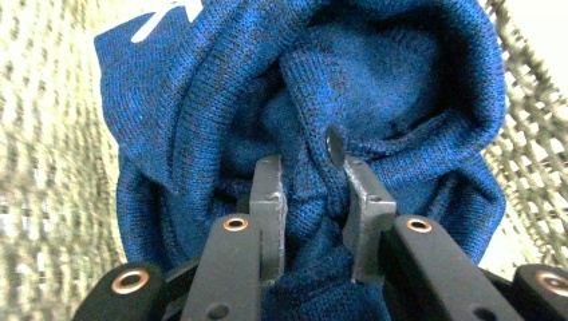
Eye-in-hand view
Tell me which of the surface at <548, 218> and the surface at <280, 71> is more distant from the lens. -> surface at <548, 218>
For this image, determine the depth of the bundled blue knitted garment at <374, 80>. I need it in cm. Leave out the unit. -> 9.6
In this photo, does the surface at <401, 92> lie less than 20 cm from the point the shot was taken from? -> Yes
